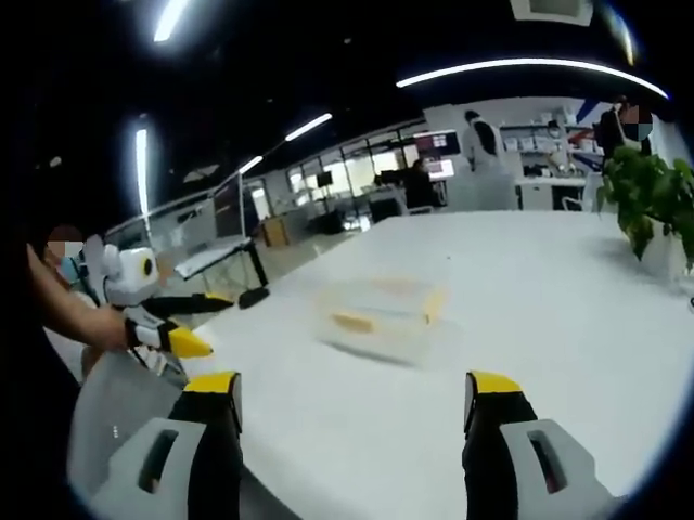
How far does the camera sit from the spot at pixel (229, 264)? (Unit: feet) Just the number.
3.4
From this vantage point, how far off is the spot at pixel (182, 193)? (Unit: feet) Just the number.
14.1
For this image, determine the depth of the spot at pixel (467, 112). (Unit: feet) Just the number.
6.9
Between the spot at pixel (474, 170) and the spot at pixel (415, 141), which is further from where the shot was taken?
spot at pixel (415, 141)
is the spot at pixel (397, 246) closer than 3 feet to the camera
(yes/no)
yes
